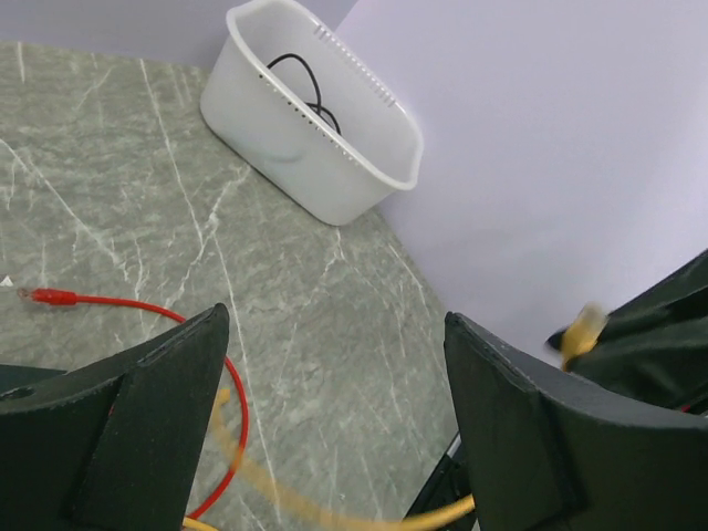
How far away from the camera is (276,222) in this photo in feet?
2.044

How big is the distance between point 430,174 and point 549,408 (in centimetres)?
76.4

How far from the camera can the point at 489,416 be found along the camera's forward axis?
0.102m

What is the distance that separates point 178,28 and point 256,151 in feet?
0.683

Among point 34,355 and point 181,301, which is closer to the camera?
point 34,355

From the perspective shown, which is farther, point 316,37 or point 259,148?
point 316,37

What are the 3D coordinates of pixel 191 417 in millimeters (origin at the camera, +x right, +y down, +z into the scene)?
(-44, 41, 117)

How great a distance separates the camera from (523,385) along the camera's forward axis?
0.085 m

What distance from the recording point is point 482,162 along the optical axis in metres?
0.748

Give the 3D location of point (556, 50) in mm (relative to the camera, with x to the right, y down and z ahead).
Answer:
(310, -330, 649)

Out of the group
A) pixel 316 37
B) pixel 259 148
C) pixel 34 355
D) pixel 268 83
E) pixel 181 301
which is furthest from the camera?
pixel 316 37

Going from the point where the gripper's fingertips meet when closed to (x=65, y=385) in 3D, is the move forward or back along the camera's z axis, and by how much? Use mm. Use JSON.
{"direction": "back", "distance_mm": 68}

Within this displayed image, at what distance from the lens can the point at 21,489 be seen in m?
0.060

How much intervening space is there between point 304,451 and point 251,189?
36.2 centimetres

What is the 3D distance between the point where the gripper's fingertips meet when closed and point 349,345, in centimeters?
45.3

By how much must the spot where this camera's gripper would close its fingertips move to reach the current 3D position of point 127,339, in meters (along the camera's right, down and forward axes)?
(-0.205, 0.049, 0.254)

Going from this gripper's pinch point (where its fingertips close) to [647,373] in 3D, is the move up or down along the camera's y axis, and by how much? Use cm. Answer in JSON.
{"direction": "down", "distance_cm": 3.9}

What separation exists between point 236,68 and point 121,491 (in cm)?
56.1

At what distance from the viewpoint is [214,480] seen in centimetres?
38.9

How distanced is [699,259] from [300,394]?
393 millimetres

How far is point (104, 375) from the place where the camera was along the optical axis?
86 millimetres

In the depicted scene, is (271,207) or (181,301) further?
(271,207)

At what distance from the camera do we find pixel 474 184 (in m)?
0.766

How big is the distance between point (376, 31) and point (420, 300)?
0.496 metres

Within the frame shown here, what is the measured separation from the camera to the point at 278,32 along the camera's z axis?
0.709 m

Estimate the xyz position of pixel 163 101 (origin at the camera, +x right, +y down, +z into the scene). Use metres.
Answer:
(-0.263, -0.232, 0.597)

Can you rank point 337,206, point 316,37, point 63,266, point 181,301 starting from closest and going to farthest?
point 63,266 < point 181,301 < point 337,206 < point 316,37
